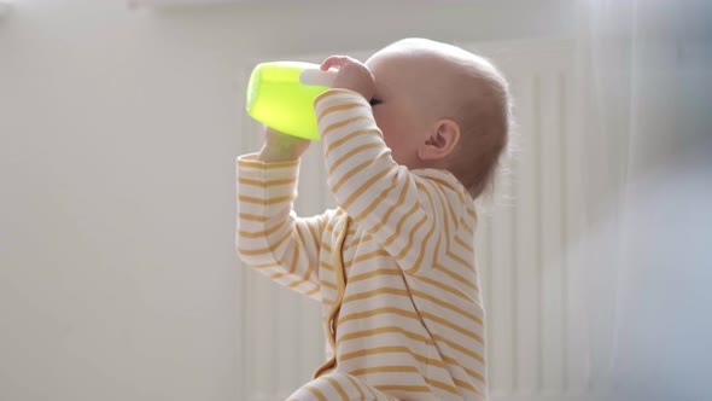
Planning a pinch grasp on the sippy cup at (287, 96): how wide is it? (Unit: m) -> ~0.07 metres.
Can you tell how far the sippy cup at (287, 96) is from the camera? (Unit: m) -> ~1.39 metres.
